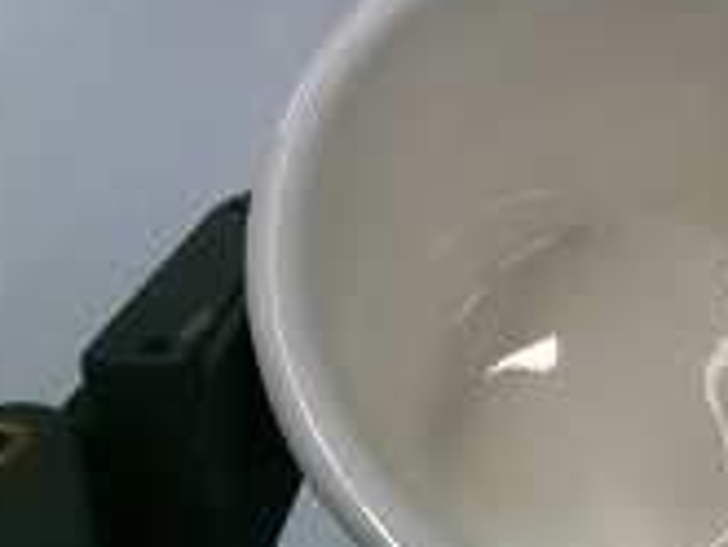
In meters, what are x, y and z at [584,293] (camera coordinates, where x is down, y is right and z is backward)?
(0.002, 0.027, -0.114)

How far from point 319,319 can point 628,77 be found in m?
0.042

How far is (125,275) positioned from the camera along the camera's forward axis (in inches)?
7.65

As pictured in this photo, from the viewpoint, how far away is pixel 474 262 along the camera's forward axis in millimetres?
111

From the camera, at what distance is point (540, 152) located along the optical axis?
0.334ft

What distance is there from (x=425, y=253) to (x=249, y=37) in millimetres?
127

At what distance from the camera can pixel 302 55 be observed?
0.209m

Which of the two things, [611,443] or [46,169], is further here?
[46,169]

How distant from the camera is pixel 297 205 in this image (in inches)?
3.02

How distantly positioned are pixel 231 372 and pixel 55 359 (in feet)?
0.399

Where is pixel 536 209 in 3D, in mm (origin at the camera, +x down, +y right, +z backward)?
(-7, 20, -110)

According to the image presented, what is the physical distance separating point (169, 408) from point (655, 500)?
0.178 ft

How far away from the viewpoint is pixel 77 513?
0.066m

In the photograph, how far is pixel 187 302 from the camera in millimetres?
80

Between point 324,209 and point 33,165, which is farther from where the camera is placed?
point 33,165

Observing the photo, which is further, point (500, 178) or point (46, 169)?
point (46, 169)

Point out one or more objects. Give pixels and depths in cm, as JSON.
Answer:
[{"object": "white cup", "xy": [677, 280], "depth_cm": 11.2}]

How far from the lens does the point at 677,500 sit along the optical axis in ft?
0.327
